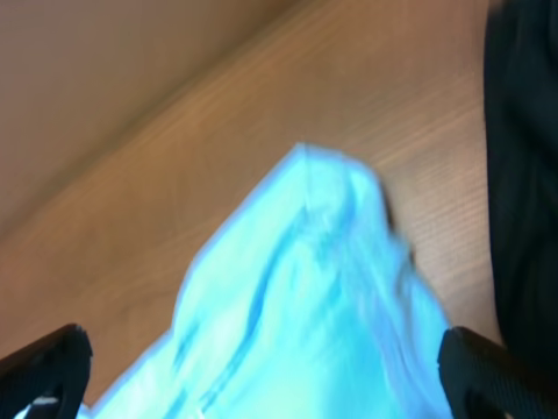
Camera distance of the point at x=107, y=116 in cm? about 33.9 cm
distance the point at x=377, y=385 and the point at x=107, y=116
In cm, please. about 31.1 cm
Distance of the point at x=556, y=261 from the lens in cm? about 21.2 cm
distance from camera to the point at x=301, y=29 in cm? about 32.1 cm
